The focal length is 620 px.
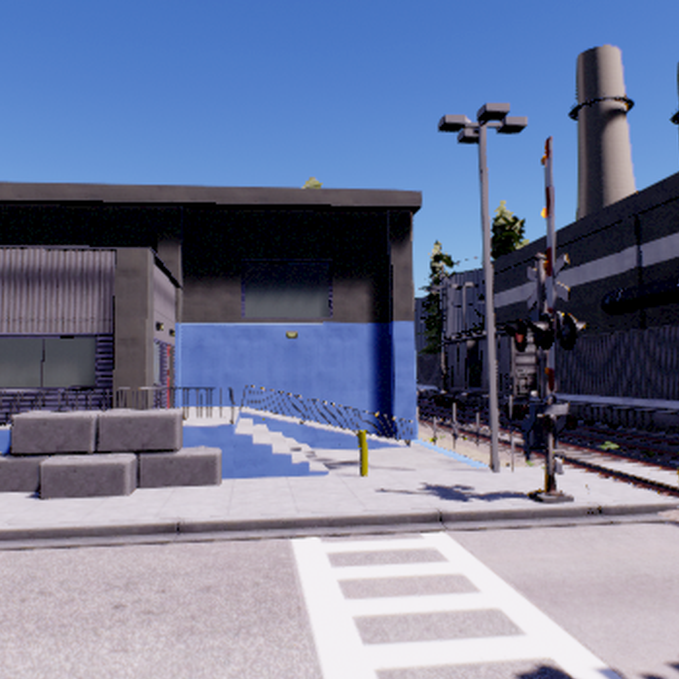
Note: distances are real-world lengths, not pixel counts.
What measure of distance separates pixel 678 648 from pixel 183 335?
22.2m

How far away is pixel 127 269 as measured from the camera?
17.9 metres

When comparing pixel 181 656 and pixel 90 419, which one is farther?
pixel 90 419

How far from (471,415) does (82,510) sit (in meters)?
28.8

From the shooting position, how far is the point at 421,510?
40.6 feet

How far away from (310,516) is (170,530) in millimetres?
2603

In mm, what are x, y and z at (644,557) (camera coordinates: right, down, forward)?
(4839, 3442, 10198)

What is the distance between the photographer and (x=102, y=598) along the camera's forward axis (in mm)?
8472

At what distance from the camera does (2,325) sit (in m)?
17.5

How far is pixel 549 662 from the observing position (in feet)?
21.6

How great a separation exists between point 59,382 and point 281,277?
1156 centimetres

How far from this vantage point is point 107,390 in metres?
16.3

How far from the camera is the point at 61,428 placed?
49.3ft

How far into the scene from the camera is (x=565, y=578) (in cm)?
918

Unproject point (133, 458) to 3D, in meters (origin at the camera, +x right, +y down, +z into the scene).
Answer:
(-4.92, 2.79, 14.79)

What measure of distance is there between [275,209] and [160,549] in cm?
1861

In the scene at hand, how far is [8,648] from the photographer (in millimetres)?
6923

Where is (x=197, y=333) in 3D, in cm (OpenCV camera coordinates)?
(-608, -29, 2637)

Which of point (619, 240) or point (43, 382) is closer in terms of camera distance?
point (43, 382)

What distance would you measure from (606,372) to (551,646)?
61.7 feet

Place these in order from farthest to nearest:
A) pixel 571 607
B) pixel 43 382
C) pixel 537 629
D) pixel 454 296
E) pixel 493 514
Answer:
1. pixel 454 296
2. pixel 43 382
3. pixel 493 514
4. pixel 571 607
5. pixel 537 629

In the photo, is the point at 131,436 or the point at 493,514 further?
the point at 131,436

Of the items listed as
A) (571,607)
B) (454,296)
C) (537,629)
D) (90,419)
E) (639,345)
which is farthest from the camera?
(454,296)
